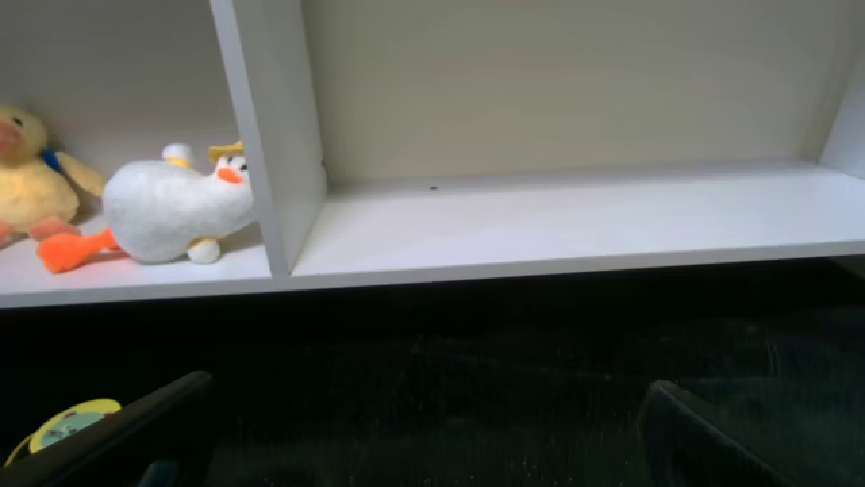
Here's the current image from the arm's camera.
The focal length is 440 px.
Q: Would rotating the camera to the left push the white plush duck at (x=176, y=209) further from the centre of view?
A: No
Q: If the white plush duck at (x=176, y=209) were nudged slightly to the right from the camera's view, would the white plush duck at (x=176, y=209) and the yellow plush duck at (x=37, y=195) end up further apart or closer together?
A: Further apart
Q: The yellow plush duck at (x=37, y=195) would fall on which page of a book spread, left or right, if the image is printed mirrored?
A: Right
